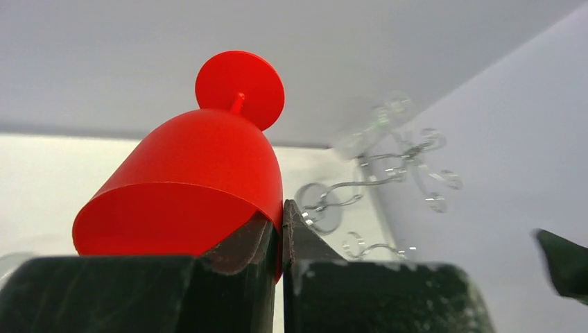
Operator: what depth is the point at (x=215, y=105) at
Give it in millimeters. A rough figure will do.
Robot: 248
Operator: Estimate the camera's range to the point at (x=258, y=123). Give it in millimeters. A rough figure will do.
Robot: 258
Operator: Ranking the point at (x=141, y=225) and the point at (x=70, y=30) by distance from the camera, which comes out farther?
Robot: point at (x=70, y=30)
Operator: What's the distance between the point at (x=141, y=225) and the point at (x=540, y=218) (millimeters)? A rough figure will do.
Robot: 857
